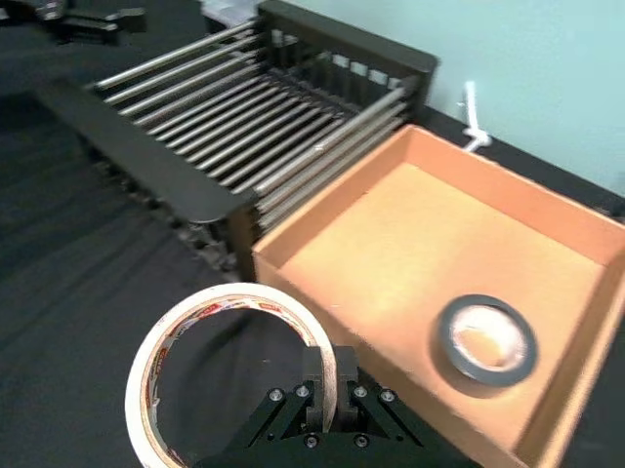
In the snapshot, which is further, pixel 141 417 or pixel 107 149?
pixel 107 149

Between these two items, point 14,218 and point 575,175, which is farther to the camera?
point 575,175

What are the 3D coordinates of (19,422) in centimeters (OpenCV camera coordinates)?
(-17.3, 10.7, 22.3)

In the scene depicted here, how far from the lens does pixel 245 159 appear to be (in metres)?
0.364

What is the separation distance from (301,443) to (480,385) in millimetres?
142

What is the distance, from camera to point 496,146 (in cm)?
39.9

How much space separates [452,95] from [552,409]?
1.106 feet

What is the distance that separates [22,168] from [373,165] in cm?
33.4

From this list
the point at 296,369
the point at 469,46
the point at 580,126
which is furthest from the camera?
the point at 469,46

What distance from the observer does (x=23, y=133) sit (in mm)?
404

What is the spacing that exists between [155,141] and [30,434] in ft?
0.621

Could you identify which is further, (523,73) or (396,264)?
(523,73)

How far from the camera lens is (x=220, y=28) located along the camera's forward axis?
0.505 meters

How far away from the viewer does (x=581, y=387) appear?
19.9 cm

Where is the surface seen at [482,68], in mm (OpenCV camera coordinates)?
(171, -174, 388)

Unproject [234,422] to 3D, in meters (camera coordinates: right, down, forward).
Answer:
(-0.047, 0.107, 0.224)

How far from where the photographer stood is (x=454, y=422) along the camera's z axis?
0.656 feet

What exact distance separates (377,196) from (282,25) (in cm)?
21.4

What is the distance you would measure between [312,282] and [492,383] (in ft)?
0.441

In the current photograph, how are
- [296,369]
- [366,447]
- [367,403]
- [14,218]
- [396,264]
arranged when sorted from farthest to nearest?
[14,218]
[396,264]
[296,369]
[367,403]
[366,447]

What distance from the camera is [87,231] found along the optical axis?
1.042ft

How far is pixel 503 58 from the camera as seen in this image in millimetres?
368

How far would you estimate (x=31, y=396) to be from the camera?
9.14 inches
